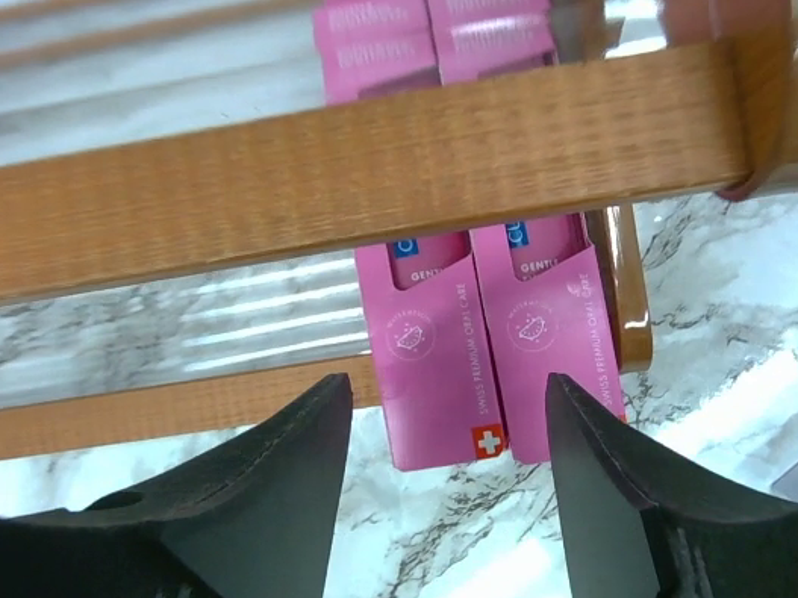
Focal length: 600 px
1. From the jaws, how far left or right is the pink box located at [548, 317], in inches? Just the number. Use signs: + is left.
-1.2
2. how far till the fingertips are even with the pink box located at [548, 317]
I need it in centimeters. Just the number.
3.5
